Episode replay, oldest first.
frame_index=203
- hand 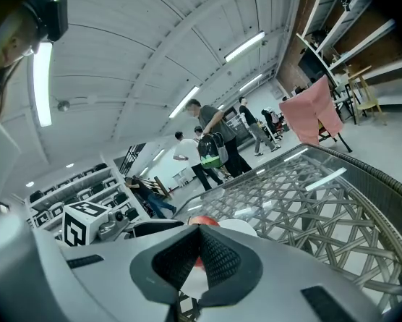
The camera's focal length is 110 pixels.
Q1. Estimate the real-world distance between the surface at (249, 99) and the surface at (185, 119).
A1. about 3.54 meters

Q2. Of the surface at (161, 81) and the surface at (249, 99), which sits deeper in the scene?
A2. the surface at (249, 99)

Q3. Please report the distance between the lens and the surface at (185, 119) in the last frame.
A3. about 4.68 meters

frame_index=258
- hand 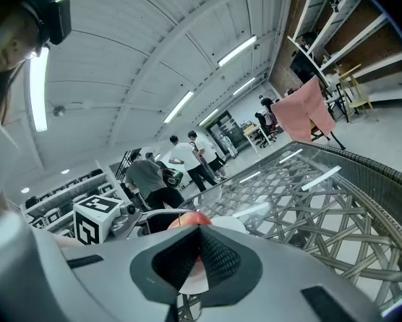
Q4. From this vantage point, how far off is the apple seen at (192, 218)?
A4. about 0.15 meters

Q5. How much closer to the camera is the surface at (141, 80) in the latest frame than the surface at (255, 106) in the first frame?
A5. 3.52 meters

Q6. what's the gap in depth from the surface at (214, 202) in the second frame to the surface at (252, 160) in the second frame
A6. about 2.70 meters

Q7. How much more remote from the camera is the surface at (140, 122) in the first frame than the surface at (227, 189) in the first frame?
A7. about 2.70 meters

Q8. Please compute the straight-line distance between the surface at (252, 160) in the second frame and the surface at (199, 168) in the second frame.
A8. about 1.70 meters

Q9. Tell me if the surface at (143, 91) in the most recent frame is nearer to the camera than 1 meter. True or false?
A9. false

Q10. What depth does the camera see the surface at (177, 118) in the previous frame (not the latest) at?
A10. about 4.21 meters

